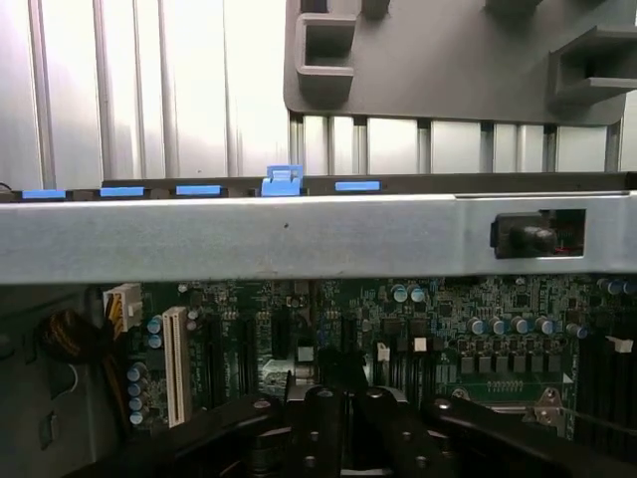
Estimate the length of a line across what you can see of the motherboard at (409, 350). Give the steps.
Actual size ≈ 27.4 cm
Edges: (128, 358), (579, 346)
Size in the image = √((579 − 128)² + (358 − 346)²) = 451 px
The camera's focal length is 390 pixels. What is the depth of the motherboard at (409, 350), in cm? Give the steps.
Distance from the camera = focal length × actual size ÷ size in the image = 390 × 27.4 ÷ 451 = 23.7 cm
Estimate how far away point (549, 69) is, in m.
0.233
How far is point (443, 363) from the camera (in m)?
0.235
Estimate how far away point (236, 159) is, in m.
0.242
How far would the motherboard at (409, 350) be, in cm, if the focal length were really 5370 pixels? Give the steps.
Distance from the camera = focal length × actual size ÷ size in the image = 5370 × 27.4 ÷ 451 = 326.2 cm
